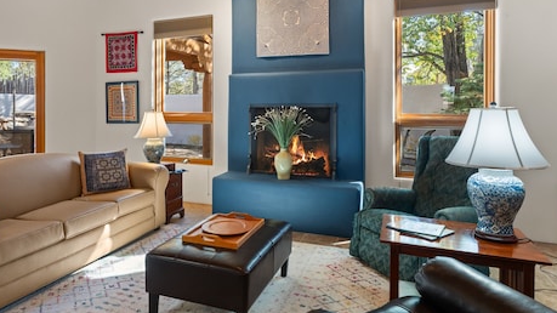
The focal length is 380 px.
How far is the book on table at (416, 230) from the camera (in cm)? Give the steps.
Endpoints: (386, 224), (452, 234)
Actual size ≈ 38.9 cm
Size in pixels = √((452 - 386)² + (234 - 224)²) = 67 px
Distance from the camera = focal length × actual size / size in pixels = 380 × 38.9 / 67 = 220.6 cm
